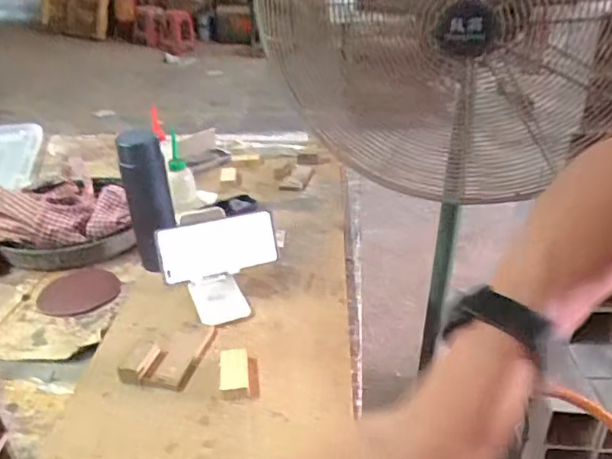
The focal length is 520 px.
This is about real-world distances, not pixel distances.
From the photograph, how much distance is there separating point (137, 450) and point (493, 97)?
0.568 metres

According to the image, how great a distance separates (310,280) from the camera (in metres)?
0.789

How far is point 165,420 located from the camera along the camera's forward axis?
56.1cm

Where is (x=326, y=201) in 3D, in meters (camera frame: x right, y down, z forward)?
(0.040, -0.055, 1.033)

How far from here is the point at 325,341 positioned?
68.7 centimetres

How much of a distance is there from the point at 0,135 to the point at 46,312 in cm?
93.3

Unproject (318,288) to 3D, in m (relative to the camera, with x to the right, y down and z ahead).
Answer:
(0.019, 0.087, 0.771)

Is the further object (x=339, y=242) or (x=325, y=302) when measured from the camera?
(x=339, y=242)

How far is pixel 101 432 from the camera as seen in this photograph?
0.550m

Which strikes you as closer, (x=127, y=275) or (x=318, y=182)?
(x=127, y=275)

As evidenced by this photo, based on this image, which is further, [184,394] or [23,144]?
[23,144]

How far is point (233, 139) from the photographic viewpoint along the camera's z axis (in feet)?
4.392

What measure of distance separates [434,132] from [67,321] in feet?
1.883

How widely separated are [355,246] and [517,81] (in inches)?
14.63

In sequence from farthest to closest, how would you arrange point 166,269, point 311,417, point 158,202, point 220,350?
point 158,202 > point 166,269 > point 220,350 > point 311,417

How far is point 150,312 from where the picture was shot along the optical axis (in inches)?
29.21

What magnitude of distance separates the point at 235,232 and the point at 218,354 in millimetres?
179

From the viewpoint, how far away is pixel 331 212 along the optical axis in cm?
98.7

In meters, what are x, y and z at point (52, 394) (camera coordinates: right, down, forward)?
(-0.304, 0.197, 0.627)

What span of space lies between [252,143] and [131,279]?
0.594 m

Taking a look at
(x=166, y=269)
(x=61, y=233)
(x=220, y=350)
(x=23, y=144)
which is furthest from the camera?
(x=23, y=144)

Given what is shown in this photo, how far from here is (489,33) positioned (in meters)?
0.572

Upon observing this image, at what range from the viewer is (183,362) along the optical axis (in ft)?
2.082
